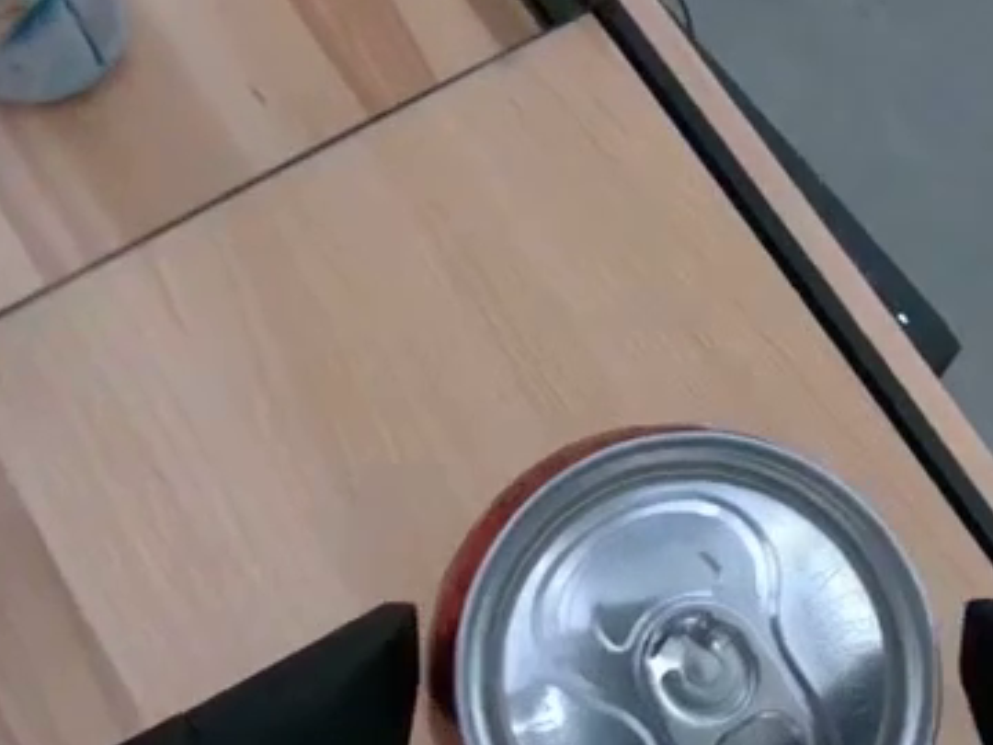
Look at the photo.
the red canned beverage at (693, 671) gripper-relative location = Left by 0.002 meters; down by 0.000 meters; back by 0.009 meters.
